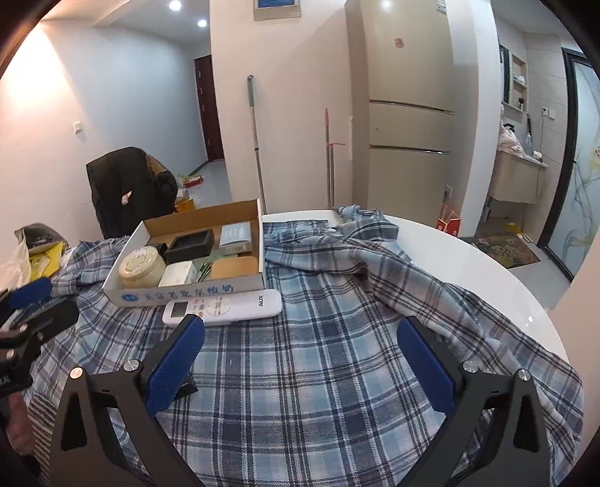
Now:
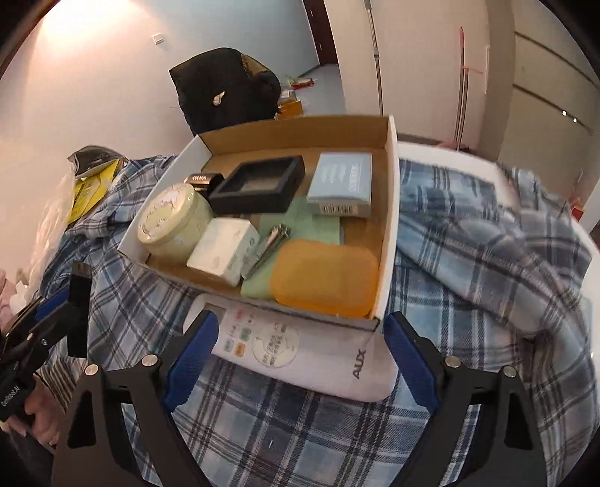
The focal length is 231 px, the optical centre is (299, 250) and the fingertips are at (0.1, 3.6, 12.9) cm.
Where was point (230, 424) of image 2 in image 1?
[203, 363]
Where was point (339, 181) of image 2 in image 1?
[234, 235]
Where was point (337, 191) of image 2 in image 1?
[234, 240]
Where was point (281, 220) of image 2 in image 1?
[207, 260]
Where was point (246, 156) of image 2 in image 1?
[176, 234]
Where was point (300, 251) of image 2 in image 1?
[221, 262]
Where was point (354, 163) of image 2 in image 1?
[241, 227]
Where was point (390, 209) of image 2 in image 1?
[259, 240]
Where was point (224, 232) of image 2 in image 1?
[177, 268]
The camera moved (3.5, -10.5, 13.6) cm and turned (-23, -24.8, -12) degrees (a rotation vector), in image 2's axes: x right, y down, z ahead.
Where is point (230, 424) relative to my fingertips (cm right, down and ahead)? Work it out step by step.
Match in image 1: (203, 363)
Lens distortion: too large to triangulate
Depth by eye ≈ 11.5 cm
Right of the camera ≈ -4.5 cm
Down from the camera ≈ 11.5 cm
Offset = (right, down, depth) - fingertips = (-4.5, 11.5, 11.5) - (0.1, 3.6, 12.9) = (-4.6, 7.9, -1.4) cm
Between the fingers? no
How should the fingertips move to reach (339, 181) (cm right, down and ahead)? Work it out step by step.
Match in image 1: (234, 235)
Lens distortion: small
With the camera's turn undone = (234, 235) rotated by (23, 24.8, 12) degrees = (351, 130)
Disparity in y = 130 - 181 = -51 px
Pixels from centre = 130 - 250 = -120 px
Depth = (focal length × move down - pixels from centre × move ahead) / disparity = (231 × (-10.5) - (-120) × 13.6) / (-51) = (-2425.5 - (-1632)) / (-51) = -793.5 / (-51) = 15.6 cm
Right of the camera ≈ 2.8 cm
Down from the camera ≈ -4.9 cm
Offset = (right, down, depth) - fingertips = (2.8, -4.9, 15.6) - (0.1, 3.6, 12.9) = (2.7, -8.5, 2.7) cm
Between the fingers? no
